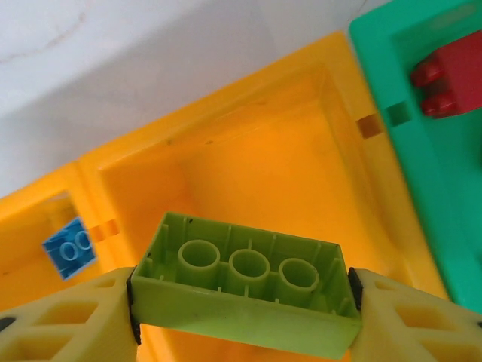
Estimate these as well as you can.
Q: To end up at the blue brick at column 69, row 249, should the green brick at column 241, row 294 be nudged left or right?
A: left
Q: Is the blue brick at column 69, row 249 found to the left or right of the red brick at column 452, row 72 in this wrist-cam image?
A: left
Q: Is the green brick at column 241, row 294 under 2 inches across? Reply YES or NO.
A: YES
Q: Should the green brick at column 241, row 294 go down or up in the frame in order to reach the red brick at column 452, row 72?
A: up
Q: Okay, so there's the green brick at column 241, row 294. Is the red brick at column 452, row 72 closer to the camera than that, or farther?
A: farther
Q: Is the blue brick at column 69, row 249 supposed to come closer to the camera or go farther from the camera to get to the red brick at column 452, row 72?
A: closer
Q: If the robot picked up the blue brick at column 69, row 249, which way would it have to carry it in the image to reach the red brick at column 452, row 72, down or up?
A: up
